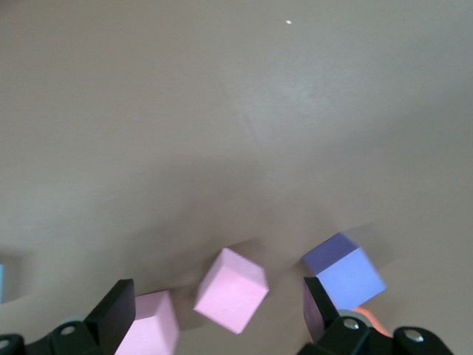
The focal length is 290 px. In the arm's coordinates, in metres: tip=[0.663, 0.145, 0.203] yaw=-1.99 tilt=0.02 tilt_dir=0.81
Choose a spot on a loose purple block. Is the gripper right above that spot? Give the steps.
Loose purple block: at (344, 270)
Spot straight below the gripper: (231, 207)
Gap right in the picture: about 0.128 m
Gap up in the picture: about -0.062 m
Picture right, in the arm's axes = (cos(yaw), sin(yaw)) = (cos(-1.99), sin(-1.99)) = (-0.407, -0.913)
Picture up, in the arm's axes = (-sin(yaw), cos(yaw)) = (0.913, -0.407)
Move = gap right * picture right + gap up * picture up = 0.128 * (-0.407, -0.913) + (-0.062) * (0.913, -0.407) = (-0.109, -0.092) m
Goal = tip + move = (0.663, 0.145) + (-0.109, -0.092) = (0.554, 0.053) m
Length of the move = sqrt((-0.109)^2 + (-0.092)^2) = 0.143 m
Lined up (within 0.02 m)? 0.143 >= 0.02, so no
